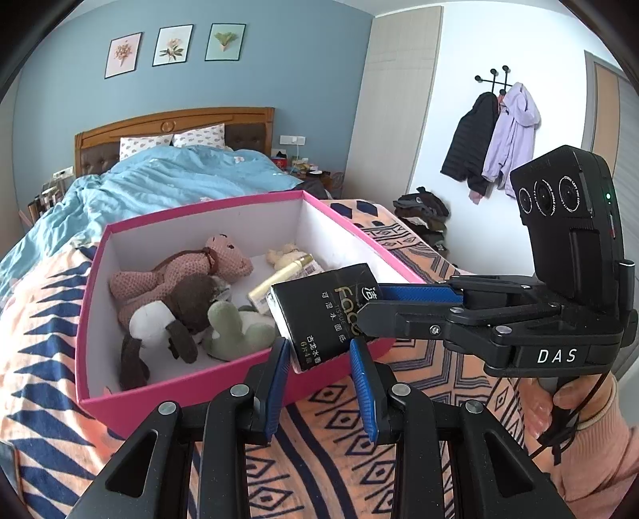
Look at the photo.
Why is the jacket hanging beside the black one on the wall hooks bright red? The jacket beside the black one is light purple, not bright red.
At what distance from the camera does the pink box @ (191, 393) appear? The pink box @ (191, 393) has a depth from the camera of 120 millimeters.
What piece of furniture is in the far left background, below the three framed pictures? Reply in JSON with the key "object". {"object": "bed"}
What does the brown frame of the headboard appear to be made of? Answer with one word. Wood
